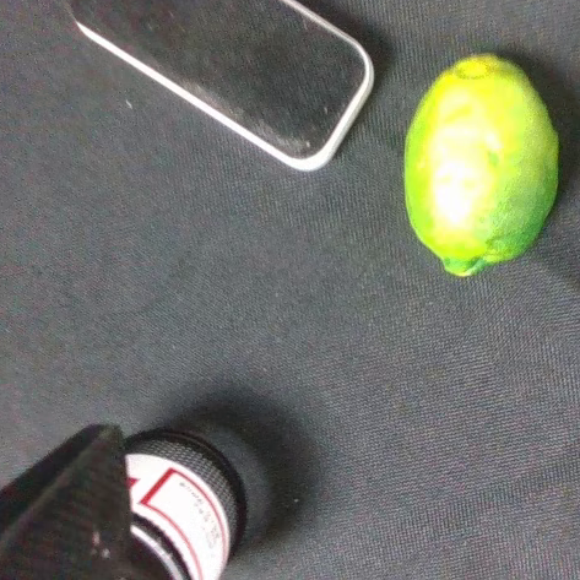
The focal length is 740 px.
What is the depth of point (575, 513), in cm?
35.8
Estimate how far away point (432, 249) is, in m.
0.313
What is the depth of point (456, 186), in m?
0.289
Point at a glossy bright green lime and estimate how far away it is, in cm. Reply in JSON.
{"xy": [482, 147], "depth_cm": 28.6}
